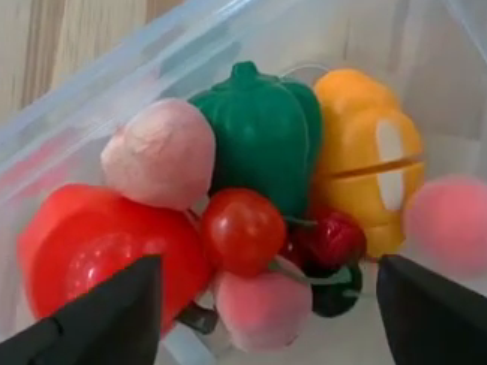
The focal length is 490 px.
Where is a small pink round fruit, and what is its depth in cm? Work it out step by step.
Pixel: (264, 302)
Endpoints: (218, 311), (310, 311)
Apparent span = 310 - 218 = 92 px
True span ~ 3.0 cm
Distance = focal length * true span / apparent span = 490 * 3.0 / 92 = 16.0 cm
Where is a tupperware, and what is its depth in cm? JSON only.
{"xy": [430, 3], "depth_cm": 19.9}
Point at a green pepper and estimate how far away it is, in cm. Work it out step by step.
Pixel: (259, 109)
Endpoints: (241, 185), (266, 74)
Apparent span = sqrt((266 - 241)**2 + (185 - 74)**2) = 114 px
True span ~ 3.7 cm
Distance = focal length * true span / apparent span = 490 * 3.7 / 114 = 15.9 cm
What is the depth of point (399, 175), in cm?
16.5
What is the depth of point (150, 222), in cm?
13.6
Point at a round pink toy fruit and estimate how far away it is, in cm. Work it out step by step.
Pixel: (158, 156)
Endpoints: (109, 143), (214, 160)
Apparent span = sqrt((214 - 109)**2 + (160 - 143)**2) = 106 px
True span ~ 2.9 cm
Distance = focal length * true span / apparent span = 490 * 2.9 / 106 = 13.4 cm
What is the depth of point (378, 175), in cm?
16.4
